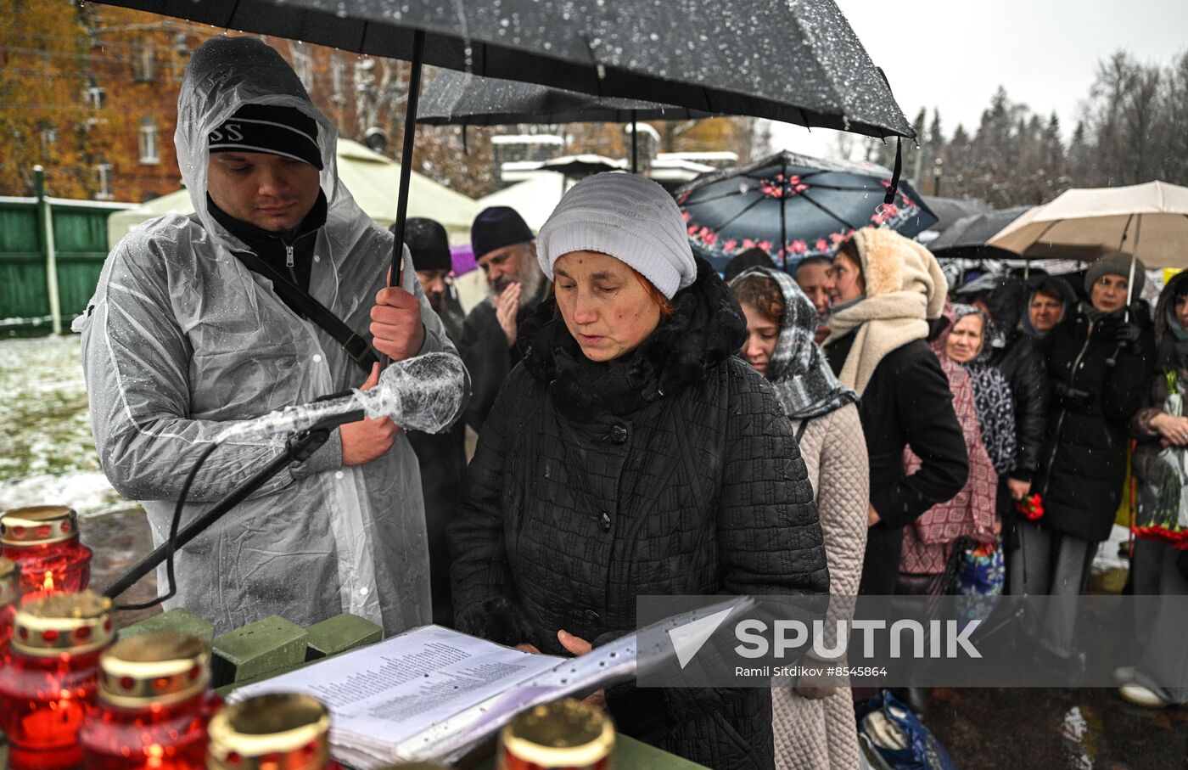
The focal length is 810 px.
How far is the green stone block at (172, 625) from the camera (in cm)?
119.1
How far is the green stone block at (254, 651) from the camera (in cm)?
119.9
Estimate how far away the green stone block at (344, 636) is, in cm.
131.2
